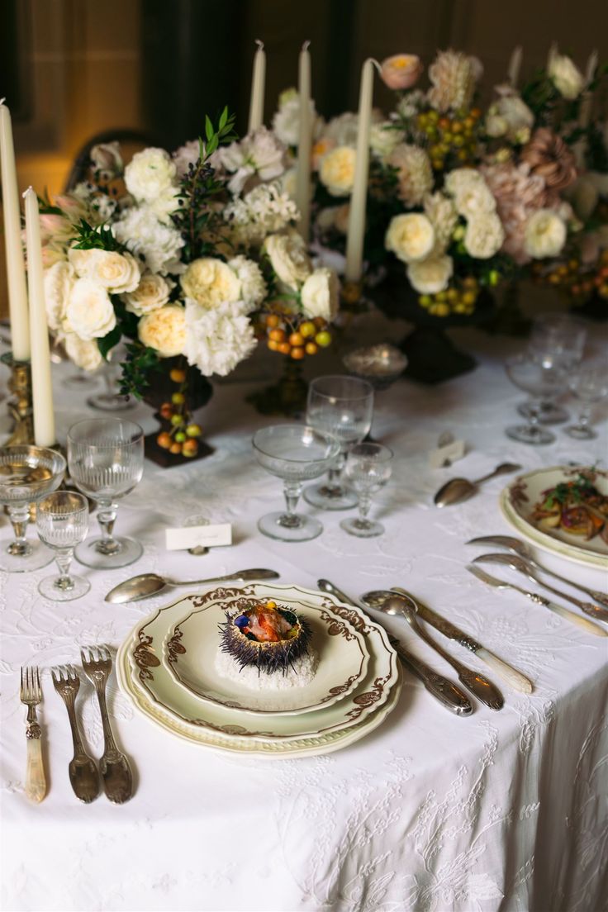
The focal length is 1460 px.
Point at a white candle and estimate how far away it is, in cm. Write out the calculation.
Location: (38, 327)
Edge pixels: (29, 189), (45, 446)
Size in the image = sqrt((45 - 29)^2 + (446 - 189)^2) = 257 px
Physical size ≈ 29.4 cm
Depth = focal length * physical size / size in the image = 1460 * 29.4 / 257 = 167.0 cm
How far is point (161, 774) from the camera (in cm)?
134.3
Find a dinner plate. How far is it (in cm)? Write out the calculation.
Location: (243, 721)
Edge pixels: (130, 668), (396, 680)
Size in the image = sqrt((396 - 130)^2 + (680 - 668)^2) = 266 px
Physical size ≈ 25.7 cm
Depth = focal length * physical size / size in the image = 1460 * 25.7 / 266 = 141.1 cm
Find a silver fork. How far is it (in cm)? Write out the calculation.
Location: (111, 752)
Edge pixels: (93, 648), (121, 804)
Size in the image = sqrt((121 - 93)^2 + (804 - 648)^2) = 158 px
Physical size ≈ 14.5 cm
Depth = focal length * physical size / size in the image = 1460 * 14.5 / 158 = 134.0 cm
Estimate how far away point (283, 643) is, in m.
1.43
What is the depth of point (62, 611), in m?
1.56
